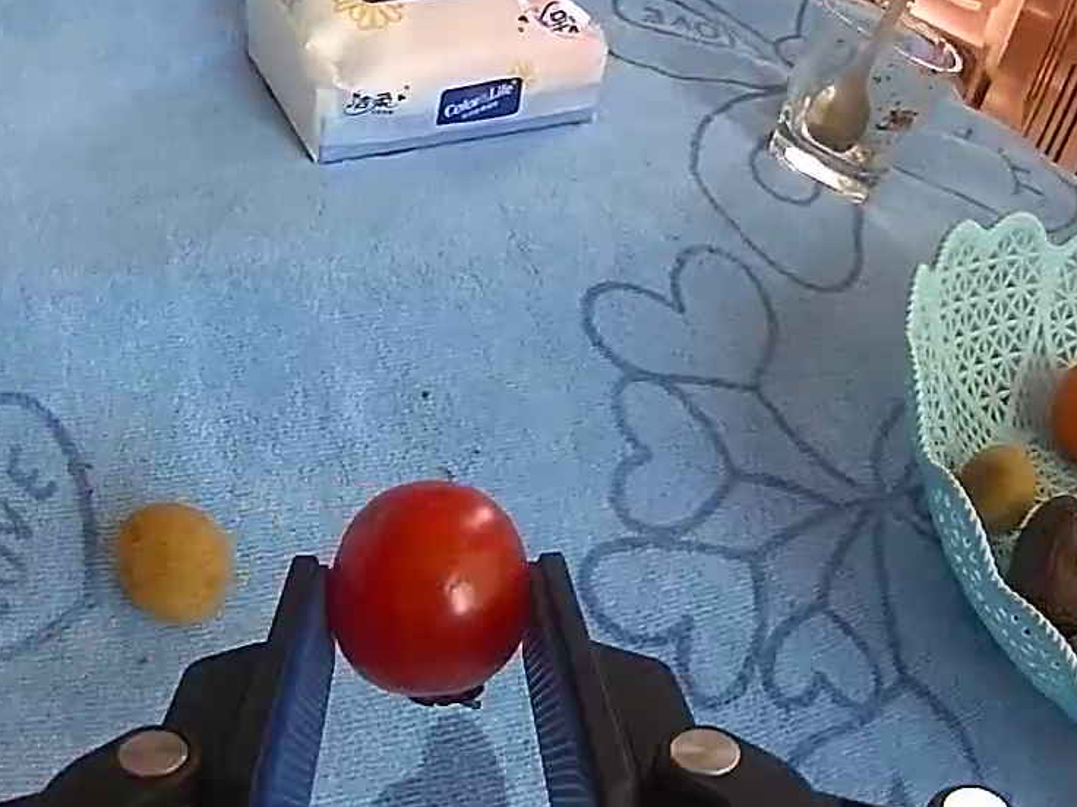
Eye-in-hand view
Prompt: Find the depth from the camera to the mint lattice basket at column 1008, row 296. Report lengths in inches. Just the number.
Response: 10.9

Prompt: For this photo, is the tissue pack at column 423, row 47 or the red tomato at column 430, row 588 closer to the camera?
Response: red tomato

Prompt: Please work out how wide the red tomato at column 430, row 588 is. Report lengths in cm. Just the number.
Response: 2.6

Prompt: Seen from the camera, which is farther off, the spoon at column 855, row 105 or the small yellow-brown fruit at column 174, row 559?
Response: spoon

